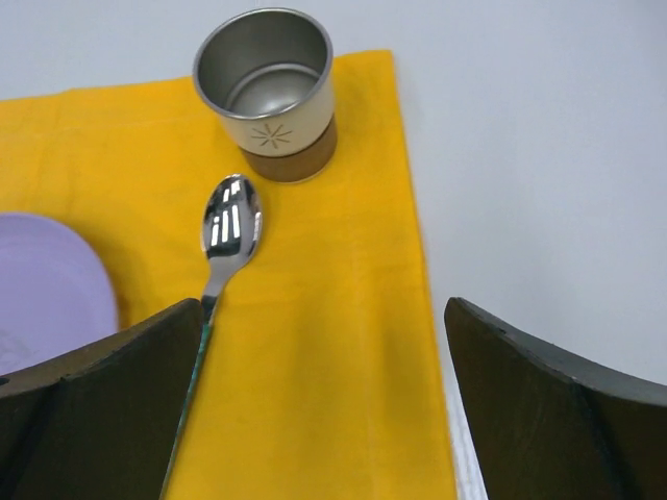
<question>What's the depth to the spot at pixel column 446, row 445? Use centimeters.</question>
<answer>21.4 cm</answer>
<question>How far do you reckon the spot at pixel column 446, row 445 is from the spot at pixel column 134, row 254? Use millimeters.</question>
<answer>226 mm</answer>
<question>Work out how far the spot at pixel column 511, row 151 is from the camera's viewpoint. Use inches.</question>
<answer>10.8 in</answer>
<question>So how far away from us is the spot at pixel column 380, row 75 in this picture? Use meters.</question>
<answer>0.306 m</answer>
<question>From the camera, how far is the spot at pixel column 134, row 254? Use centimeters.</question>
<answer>27.3 cm</answer>
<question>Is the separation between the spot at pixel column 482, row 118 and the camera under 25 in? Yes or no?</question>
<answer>yes</answer>
